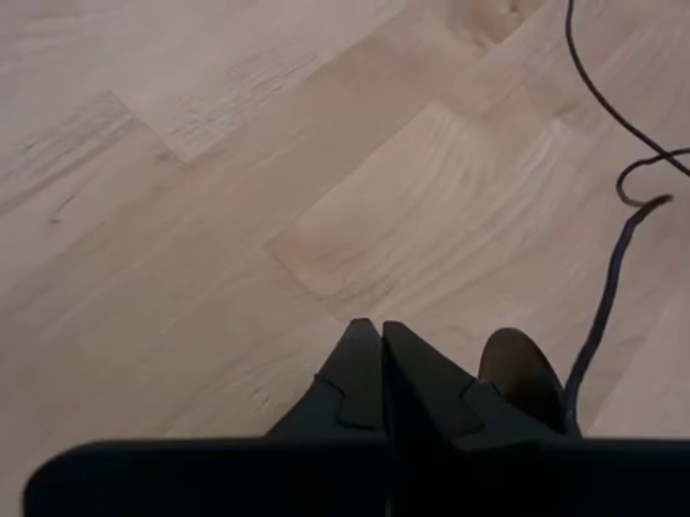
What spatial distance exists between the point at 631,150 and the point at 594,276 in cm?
7.4

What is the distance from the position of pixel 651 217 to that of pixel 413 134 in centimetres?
11.4

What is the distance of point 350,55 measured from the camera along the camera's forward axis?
20.4cm

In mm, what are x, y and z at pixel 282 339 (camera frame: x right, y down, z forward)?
(-21, 27, 155)

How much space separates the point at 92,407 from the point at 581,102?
239 mm

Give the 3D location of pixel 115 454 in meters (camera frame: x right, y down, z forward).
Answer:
(-0.018, 0.015, 0.035)

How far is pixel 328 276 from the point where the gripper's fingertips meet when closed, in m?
0.06

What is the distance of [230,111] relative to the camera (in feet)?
0.60

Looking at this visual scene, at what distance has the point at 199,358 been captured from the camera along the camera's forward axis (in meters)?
0.15

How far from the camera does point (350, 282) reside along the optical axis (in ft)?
0.55

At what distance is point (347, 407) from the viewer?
66mm

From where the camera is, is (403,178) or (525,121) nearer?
(403,178)

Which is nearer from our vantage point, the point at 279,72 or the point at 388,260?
the point at 388,260

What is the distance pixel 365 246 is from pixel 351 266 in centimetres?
1.0

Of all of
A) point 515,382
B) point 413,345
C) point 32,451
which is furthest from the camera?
point 515,382

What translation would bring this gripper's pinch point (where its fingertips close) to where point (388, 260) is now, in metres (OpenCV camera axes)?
(0.007, -0.019, 0.064)

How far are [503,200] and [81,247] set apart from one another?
0.524 feet

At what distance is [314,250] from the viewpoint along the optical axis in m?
0.17

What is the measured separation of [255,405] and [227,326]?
27 mm

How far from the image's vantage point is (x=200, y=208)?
0.17 meters

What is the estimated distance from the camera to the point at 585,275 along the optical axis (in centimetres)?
18.9

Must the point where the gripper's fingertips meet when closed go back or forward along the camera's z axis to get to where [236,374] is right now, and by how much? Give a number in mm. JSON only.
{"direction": "forward", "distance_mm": 38}

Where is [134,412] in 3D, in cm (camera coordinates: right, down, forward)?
(-6.3, 4.6, 13.8)

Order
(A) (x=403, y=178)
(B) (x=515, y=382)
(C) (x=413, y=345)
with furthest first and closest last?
(A) (x=403, y=178) > (B) (x=515, y=382) > (C) (x=413, y=345)

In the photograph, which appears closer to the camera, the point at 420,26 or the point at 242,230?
the point at 242,230

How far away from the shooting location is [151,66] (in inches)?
7.16

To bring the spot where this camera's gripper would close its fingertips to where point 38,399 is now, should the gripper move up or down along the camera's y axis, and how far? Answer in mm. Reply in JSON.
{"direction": "down", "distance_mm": 21}
